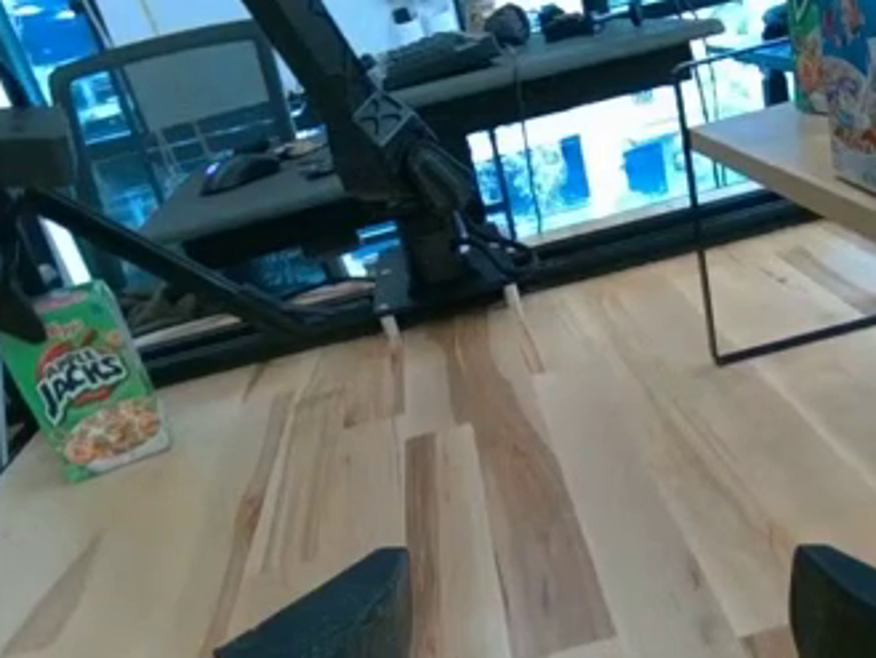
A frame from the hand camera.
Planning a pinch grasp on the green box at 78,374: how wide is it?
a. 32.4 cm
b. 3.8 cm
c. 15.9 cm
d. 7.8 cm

d. 7.8 cm

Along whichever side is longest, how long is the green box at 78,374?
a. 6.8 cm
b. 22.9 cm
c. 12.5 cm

c. 12.5 cm

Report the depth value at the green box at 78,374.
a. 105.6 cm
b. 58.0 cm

b. 58.0 cm

